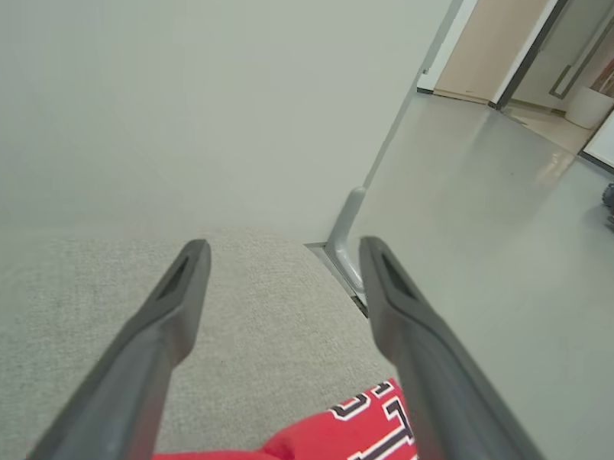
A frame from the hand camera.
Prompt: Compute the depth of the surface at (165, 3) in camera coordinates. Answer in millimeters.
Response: 435

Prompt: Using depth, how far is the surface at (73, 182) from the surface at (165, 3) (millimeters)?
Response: 285

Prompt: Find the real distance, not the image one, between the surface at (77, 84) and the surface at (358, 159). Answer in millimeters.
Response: 509

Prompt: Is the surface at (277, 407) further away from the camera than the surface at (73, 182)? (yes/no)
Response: no

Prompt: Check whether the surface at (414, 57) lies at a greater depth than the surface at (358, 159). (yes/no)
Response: no

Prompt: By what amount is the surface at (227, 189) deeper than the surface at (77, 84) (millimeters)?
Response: 215

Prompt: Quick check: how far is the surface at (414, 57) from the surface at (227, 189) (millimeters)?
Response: 399

